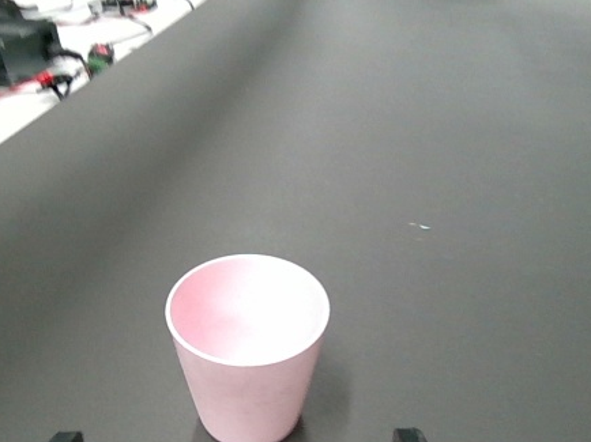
1. Let me know the depth of the pink cup near (245, 348).
28.9 centimetres.
2. Which of the point at (2, 230) and the point at (224, 143) is the camera farther from?
The point at (224, 143).
3. What's the straight distance from the point at (224, 143) over to the pink cup near (245, 348)?
31.9 centimetres.
4. Which is at less depth: the point at (455, 181) or the point at (123, 425)?
The point at (123, 425).
